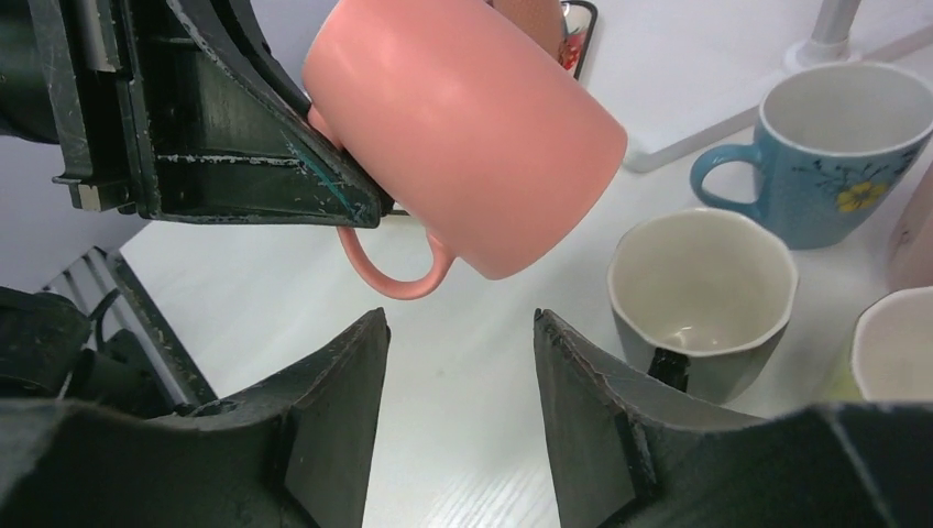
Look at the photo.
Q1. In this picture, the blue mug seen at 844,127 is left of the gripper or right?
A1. right

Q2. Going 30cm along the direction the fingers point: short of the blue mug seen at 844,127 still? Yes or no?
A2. no

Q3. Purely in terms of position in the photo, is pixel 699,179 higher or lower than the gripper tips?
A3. higher

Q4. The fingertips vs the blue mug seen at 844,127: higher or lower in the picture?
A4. lower

